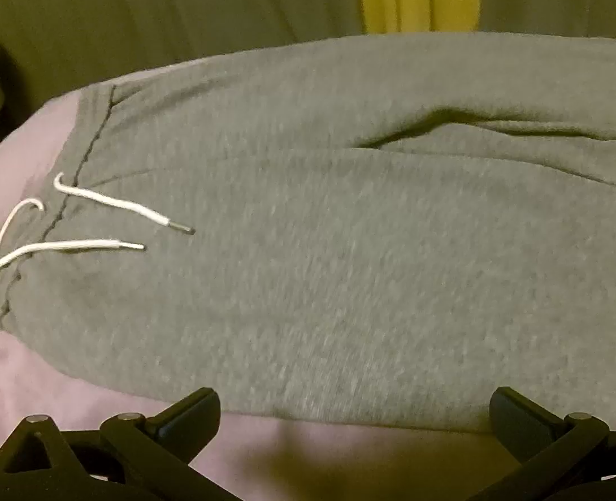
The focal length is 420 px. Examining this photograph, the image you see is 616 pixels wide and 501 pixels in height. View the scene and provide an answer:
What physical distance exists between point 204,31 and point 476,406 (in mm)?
1282

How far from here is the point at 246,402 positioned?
0.720ft

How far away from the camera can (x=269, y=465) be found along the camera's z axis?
196 mm

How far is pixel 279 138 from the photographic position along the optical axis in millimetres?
321

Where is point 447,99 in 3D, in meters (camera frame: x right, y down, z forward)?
(0.107, -0.122, 0.308)

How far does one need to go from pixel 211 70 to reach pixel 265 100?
0.116m

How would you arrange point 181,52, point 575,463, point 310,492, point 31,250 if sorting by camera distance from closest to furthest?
point 575,463, point 310,492, point 31,250, point 181,52

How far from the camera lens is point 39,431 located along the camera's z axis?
3.02 inches

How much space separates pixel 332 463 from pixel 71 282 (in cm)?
21.7

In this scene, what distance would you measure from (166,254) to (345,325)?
13.4 cm

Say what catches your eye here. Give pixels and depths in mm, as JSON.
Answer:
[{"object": "white drawstring", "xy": [71, 245], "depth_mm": 284}]

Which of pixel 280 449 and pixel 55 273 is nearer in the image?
pixel 280 449

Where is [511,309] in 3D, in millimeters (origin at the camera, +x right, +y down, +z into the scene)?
(118, 33, 225)

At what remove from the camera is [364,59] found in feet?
1.349

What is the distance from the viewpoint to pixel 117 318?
260 millimetres

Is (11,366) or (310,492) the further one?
(11,366)

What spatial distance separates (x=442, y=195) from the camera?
272 mm

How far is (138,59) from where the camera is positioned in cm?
122.8
